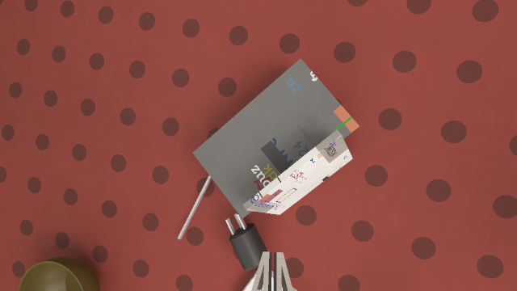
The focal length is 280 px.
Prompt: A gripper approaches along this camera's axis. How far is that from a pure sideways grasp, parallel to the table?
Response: 78°.

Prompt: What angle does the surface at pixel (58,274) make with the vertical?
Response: 48°.

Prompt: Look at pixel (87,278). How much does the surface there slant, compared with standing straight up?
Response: 10°.

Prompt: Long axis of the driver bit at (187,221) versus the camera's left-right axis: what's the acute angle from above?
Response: 62°.

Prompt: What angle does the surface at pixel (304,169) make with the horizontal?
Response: 69°.

